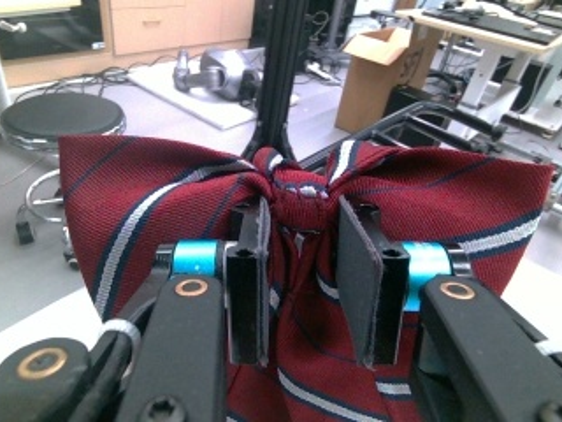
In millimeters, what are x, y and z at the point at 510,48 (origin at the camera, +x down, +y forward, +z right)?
(-635, 1514, 894)

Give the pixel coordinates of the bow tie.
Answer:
(157, 203)

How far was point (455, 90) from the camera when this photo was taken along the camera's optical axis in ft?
9.670

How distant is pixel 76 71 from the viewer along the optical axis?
2.240 m

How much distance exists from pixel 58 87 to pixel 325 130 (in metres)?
1.560

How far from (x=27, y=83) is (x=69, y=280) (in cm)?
156.7

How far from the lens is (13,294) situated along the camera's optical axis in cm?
101.9

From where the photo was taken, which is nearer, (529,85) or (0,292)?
(0,292)

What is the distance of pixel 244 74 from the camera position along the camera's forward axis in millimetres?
2111

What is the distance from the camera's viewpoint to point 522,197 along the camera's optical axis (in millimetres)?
98

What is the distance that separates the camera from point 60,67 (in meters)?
2.161

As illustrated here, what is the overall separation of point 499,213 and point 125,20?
270.0cm

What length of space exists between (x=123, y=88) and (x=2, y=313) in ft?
5.337

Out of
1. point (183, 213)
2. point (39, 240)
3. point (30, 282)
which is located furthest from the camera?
point (39, 240)

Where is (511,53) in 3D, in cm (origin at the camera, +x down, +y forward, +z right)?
(-62.0, 152.7, 90.8)

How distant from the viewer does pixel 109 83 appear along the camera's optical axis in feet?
7.404

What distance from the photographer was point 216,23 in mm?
2862

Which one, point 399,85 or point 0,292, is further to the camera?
point 399,85
